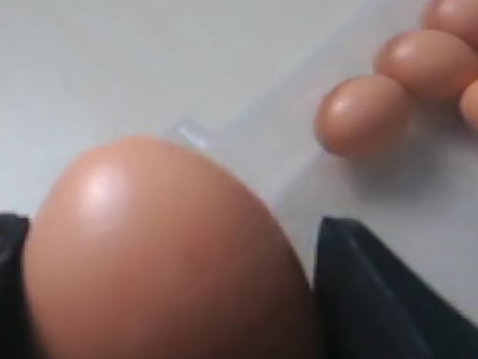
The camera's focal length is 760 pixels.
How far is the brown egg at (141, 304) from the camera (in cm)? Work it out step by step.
Physical span ≈ 3.9 cm
Edges: (27, 304), (313, 304)
Span in pixels = 313 − 27 = 286 px
Distance from the camera = focal length × physical span / span in pixels = 760 × 3.9 / 286 = 10.4 cm
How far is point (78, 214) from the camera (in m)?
0.106
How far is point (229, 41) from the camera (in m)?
0.511
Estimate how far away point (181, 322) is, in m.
0.095
